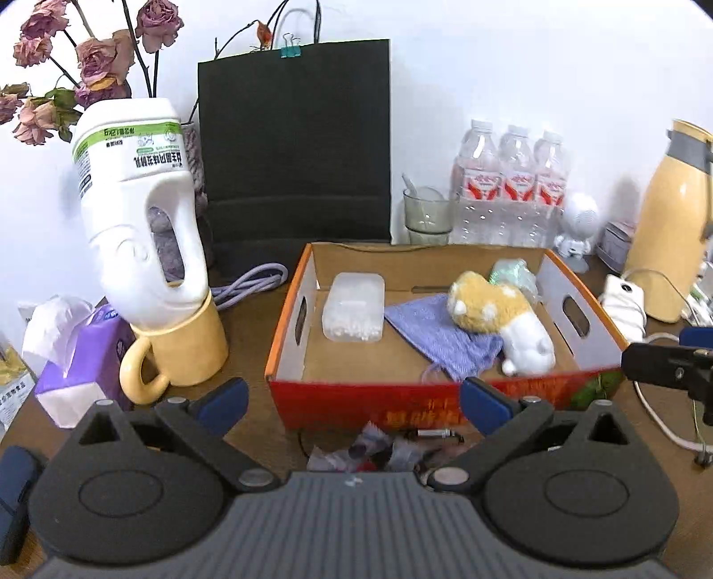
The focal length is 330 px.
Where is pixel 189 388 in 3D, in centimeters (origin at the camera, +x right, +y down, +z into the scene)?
(-17.1, 9.4, 30.7)

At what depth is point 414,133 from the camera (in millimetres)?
459

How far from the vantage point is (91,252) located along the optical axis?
9.02 inches

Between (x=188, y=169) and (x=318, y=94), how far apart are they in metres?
0.179

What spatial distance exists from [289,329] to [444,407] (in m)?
0.146

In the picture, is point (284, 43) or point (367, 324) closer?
point (367, 324)

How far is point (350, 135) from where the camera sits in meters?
0.364

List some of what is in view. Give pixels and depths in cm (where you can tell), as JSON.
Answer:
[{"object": "yellow-and-white plush toy", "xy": [504, 325], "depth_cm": 31.5}, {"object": "clear plastic case", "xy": [354, 307]}, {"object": "purple pouch", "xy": [441, 339], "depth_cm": 33.5}, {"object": "cardboard box", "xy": [446, 408], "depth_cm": 23.9}, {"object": "brown table", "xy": [250, 321], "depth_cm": 39.8}]

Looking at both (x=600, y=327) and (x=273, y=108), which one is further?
(x=273, y=108)

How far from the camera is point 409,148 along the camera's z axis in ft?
1.553

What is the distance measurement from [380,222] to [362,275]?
79mm

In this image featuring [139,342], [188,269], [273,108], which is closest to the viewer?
[139,342]

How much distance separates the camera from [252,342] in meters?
0.367

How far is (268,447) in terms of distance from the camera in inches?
10.03

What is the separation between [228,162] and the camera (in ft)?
1.276

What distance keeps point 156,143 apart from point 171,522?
302 millimetres

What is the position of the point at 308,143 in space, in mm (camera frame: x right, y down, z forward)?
(-56, -189, 374)

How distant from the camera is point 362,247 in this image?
41.1 centimetres
